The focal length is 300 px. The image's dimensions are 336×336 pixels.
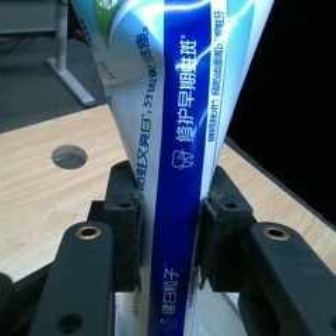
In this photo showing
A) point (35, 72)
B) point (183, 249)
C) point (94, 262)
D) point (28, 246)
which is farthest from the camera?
point (35, 72)

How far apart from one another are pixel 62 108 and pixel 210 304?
1.43m

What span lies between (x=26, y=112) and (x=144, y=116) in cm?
148.7

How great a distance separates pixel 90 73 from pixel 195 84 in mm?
1858

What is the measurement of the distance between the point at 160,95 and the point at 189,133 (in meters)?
0.01

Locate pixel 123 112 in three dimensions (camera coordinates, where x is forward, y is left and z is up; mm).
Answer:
(82, 12, 15)

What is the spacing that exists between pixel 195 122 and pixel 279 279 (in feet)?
0.13

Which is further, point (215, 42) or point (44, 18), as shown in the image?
point (44, 18)

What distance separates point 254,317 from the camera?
72 mm

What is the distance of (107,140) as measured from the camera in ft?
1.50

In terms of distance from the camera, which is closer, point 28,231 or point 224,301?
point 224,301

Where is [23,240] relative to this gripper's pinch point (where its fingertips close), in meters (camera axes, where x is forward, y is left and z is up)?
(0.198, 0.153, -0.070)

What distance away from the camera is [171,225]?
0.09 metres

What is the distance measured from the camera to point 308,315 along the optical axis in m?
0.05

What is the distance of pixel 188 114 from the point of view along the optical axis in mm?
78

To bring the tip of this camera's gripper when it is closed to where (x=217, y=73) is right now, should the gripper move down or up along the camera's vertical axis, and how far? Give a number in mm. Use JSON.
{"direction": "up", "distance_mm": 31}

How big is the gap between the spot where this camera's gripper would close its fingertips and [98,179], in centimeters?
30.1

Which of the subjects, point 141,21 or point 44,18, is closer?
point 141,21

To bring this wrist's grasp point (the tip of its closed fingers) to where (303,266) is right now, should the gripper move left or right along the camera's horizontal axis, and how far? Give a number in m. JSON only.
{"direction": "right", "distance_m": 0.030}

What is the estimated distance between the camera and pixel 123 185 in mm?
89

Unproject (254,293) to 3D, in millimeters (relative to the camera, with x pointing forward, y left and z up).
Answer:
(74, -20, -30)

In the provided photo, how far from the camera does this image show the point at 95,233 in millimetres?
71

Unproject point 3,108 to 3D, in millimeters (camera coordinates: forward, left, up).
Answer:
(1359, 777, 282)

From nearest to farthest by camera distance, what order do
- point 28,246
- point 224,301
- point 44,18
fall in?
point 224,301, point 28,246, point 44,18

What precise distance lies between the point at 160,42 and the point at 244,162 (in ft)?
1.50

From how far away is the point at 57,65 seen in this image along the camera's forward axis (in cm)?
166.4

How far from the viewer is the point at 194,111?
0.08m
